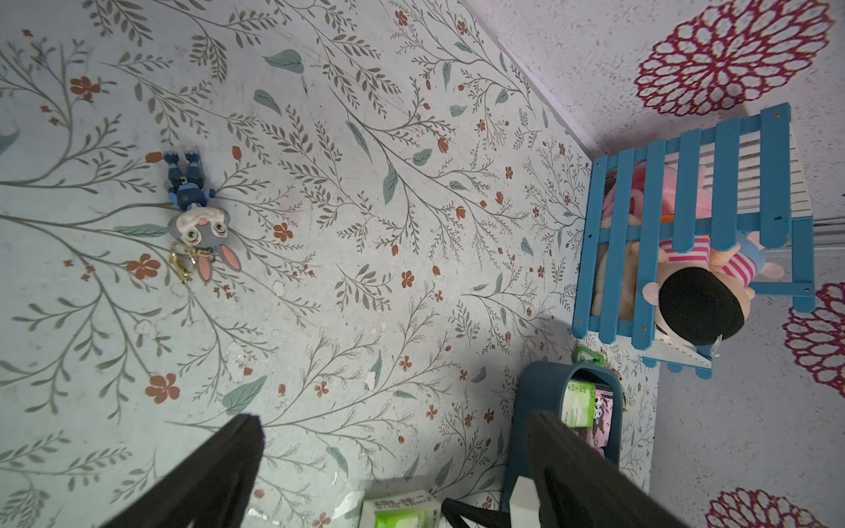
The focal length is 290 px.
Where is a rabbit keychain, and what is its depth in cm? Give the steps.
Pixel: (198, 229)
Endpoints: (184, 172), (209, 279)
Size in the image = sqrt((209 - 184)^2 + (279 - 172)^2) = 110 px
Physical size ≈ 6.9 cm
Distance = focal length * physical size / size in the image = 290 * 6.9 / 110 = 18.2 cm
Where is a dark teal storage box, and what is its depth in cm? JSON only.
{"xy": [544, 378], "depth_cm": 36.5}
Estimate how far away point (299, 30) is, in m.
0.258
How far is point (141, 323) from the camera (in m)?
0.192
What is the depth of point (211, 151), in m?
0.219
